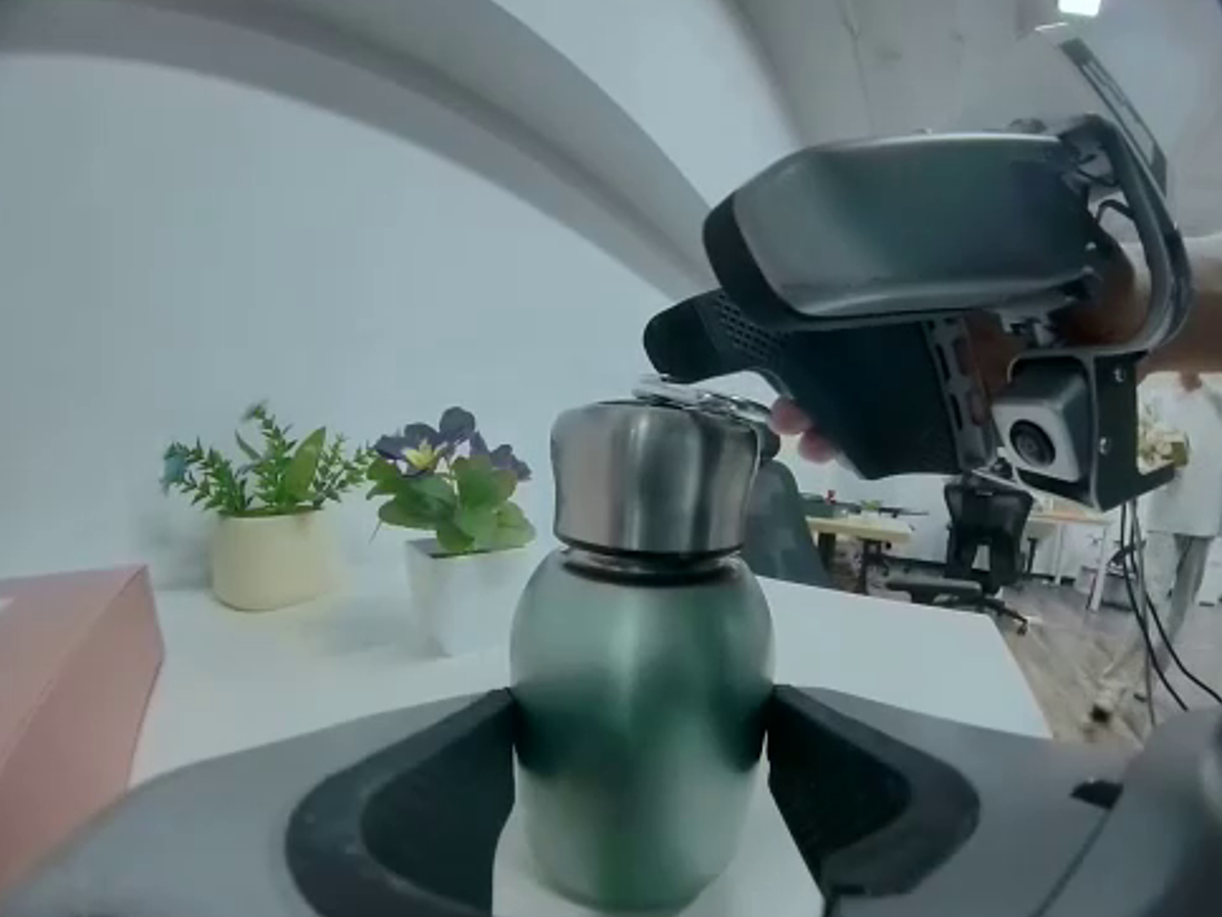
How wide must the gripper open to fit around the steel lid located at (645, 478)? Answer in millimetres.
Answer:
29
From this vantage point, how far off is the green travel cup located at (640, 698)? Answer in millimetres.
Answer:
67
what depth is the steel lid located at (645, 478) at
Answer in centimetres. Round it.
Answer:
7
